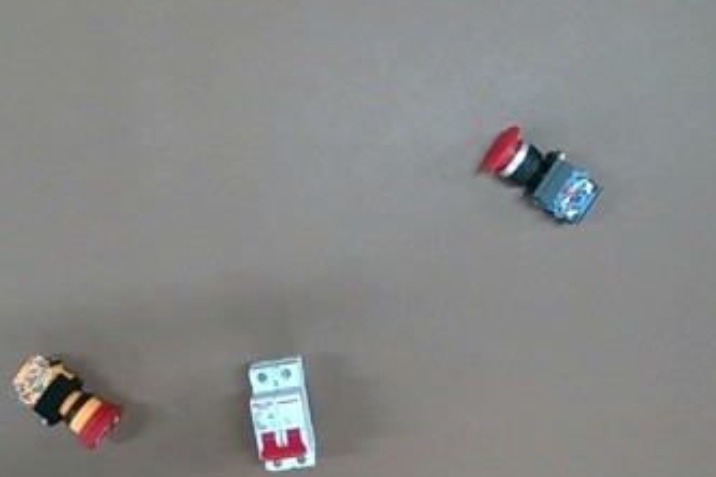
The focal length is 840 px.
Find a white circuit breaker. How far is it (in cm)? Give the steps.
Pixel: (281, 424)
Opposite edges: (272, 361), (290, 470)
Apparent size = sqrt((290 - 272)^2 + (470 - 361)^2) = 110 px
Real size ≈ 7.7 cm
Depth = focal length * real size / apparent size = 840 * 7.7 / 110 = 58.8 cm
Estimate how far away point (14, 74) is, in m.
0.605
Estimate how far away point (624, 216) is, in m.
0.614
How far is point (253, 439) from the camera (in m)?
0.646
